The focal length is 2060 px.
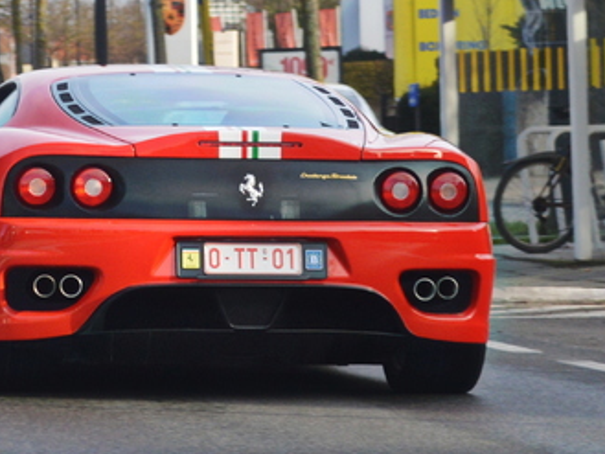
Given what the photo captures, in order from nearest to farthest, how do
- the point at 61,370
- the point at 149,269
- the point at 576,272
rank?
the point at 149,269 → the point at 61,370 → the point at 576,272

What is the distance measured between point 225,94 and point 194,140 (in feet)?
2.63

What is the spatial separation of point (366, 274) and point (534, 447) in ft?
3.18

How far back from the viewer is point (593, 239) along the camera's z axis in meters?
15.8

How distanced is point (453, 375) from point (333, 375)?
899mm

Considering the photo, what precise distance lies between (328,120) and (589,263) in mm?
7753

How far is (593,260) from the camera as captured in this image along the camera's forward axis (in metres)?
15.5

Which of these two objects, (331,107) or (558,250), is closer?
(331,107)

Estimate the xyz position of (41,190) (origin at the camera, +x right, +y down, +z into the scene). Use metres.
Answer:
(-0.92, -0.13, 7.20)

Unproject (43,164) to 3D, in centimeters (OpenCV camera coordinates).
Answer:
(-91, -22, 722)

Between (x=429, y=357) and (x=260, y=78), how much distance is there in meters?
1.39

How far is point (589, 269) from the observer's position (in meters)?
15.0

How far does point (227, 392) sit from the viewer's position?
7.98 metres

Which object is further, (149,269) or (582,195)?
(582,195)

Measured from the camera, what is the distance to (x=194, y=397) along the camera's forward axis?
7779 mm

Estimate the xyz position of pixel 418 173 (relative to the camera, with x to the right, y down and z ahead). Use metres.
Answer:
(0.42, -0.19, 7.45)

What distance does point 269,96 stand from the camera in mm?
8101

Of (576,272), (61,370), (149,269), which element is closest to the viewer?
(149,269)

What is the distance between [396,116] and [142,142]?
25.8 metres

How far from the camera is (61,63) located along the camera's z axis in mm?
79076

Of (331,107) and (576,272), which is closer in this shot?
(331,107)

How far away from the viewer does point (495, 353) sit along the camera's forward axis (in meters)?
9.95

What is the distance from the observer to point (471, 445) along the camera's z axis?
22.0 feet
